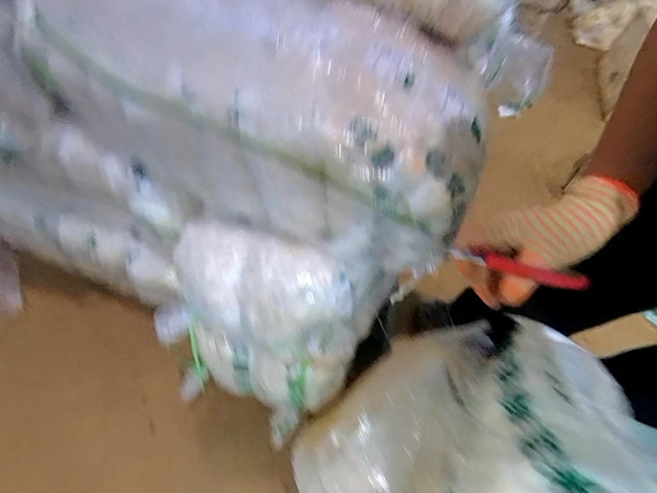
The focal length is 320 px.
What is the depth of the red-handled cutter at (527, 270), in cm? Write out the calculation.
Edges: (454, 248), (586, 288)
Physical span across the view ≈ 12.2 cm
Apparent span = √((586 - 454)² + (288 - 248)²) = 138 px
Depth = focal length × physical span / apparent span = 320 × 12.2 / 138 = 28.3 cm
